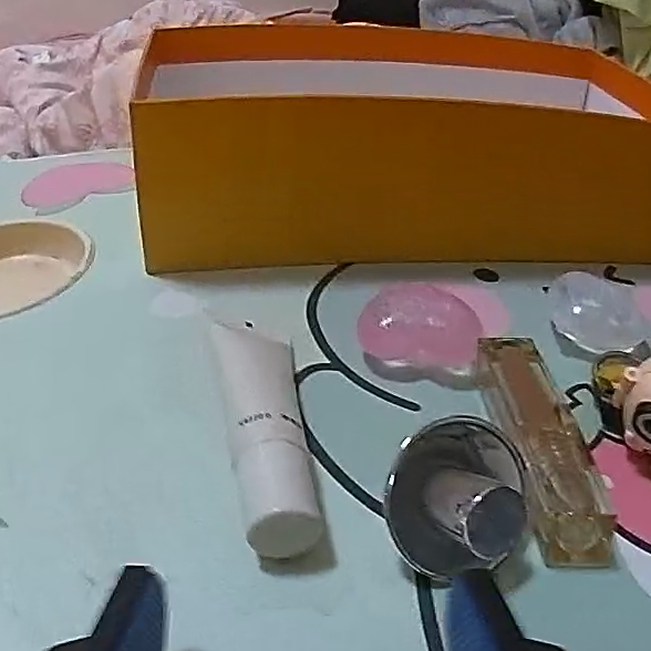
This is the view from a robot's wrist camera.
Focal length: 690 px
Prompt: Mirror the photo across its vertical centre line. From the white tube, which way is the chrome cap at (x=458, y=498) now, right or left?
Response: Left

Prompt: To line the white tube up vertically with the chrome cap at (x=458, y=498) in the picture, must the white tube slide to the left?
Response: No

